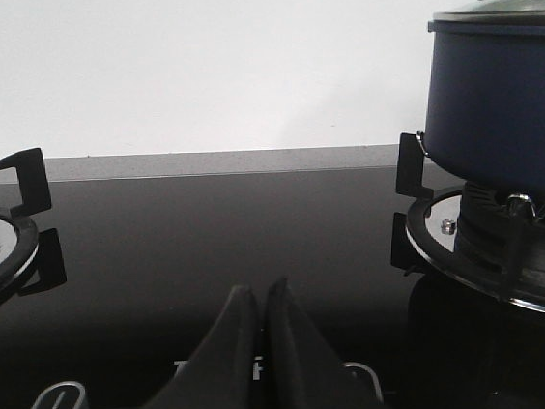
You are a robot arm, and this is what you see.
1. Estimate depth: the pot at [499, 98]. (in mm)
243
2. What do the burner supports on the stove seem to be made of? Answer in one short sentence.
They seem to be made of metal.
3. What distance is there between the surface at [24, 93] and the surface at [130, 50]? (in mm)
127
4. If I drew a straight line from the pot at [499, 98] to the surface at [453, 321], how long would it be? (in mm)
119
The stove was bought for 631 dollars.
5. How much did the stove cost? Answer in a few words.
631 dollars
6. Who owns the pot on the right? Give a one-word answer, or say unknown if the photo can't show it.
Unknown
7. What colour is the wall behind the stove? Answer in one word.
White
